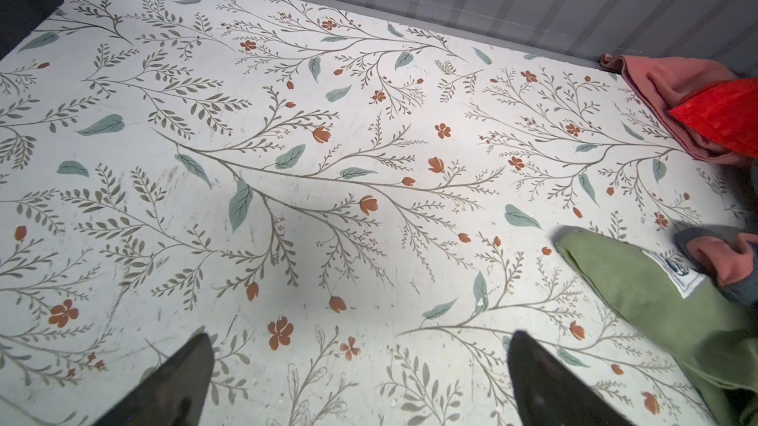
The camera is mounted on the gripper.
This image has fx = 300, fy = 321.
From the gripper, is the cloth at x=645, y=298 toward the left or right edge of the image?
Right.
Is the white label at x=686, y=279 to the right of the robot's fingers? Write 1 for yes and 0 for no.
1
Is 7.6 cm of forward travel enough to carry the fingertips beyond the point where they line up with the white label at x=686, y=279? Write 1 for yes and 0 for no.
0
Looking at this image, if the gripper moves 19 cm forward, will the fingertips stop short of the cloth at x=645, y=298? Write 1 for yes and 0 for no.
0
